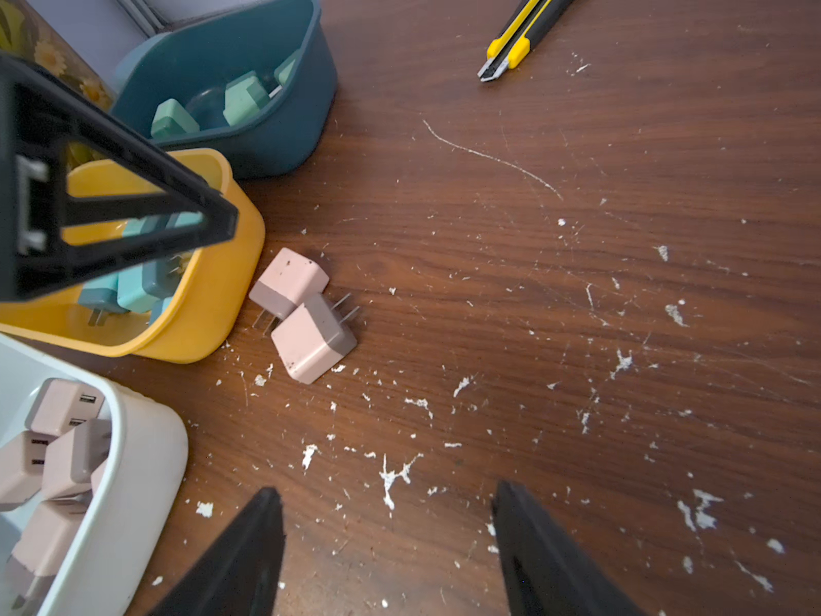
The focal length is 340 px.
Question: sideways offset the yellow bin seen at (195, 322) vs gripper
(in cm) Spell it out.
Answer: fourteen centimetres left

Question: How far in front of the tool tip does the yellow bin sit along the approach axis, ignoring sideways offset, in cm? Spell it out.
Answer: sixteen centimetres

